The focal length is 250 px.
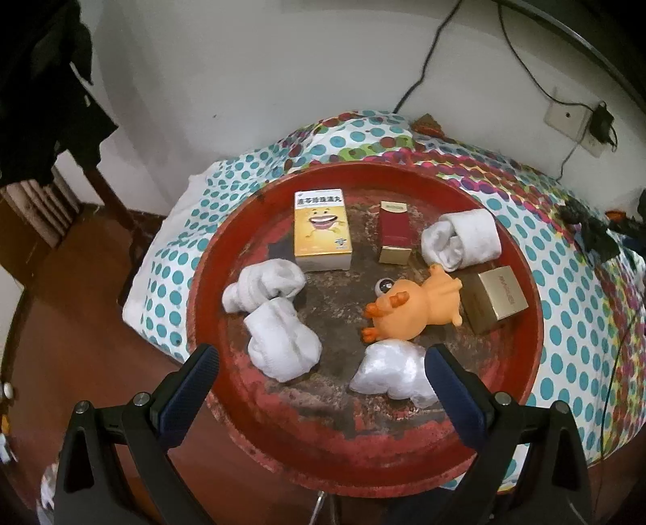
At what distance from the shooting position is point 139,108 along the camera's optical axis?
503mm

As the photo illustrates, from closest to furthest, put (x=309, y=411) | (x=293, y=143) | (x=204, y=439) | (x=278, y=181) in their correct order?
1. (x=309, y=411)
2. (x=278, y=181)
3. (x=293, y=143)
4. (x=204, y=439)

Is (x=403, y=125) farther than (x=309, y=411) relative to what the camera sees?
Yes

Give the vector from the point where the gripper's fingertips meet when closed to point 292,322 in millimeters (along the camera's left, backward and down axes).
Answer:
(20, -44, 0)

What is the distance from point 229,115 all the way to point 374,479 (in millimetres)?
708

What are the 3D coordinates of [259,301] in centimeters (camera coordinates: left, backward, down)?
(4.9, -18.9, 2.1)

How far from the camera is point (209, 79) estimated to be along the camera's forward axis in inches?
16.15

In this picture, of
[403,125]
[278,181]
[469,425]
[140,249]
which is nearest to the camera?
[469,425]

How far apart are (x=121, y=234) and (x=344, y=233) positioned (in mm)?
1591

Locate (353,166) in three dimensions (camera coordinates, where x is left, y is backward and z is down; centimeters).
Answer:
(-3.7, -27.3, -12.7)

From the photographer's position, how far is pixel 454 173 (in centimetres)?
32.3

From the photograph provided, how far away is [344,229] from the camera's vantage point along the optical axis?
0.753 feet

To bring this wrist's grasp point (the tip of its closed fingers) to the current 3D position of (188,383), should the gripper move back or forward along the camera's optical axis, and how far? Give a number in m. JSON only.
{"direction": "back", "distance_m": 0.055}

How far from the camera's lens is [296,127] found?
48.9 cm

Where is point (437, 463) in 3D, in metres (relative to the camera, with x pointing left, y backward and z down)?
(-0.088, -0.133, 0.143)

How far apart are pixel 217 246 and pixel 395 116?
0.387 m

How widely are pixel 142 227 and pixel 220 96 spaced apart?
674mm

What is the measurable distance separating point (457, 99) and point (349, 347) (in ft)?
1.483

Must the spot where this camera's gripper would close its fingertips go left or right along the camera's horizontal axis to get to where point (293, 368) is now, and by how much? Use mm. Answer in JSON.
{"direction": "left", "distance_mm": 19}

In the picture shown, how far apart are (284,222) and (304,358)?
0.166 meters

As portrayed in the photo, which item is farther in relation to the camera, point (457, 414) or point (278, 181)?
point (278, 181)

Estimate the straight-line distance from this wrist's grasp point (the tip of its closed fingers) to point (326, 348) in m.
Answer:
0.078

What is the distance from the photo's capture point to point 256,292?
0.188m

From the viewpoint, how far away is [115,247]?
112.3 centimetres

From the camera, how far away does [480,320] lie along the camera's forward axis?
0.186 m

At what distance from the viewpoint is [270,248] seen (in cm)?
26.0

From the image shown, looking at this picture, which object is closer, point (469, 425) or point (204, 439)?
point (469, 425)
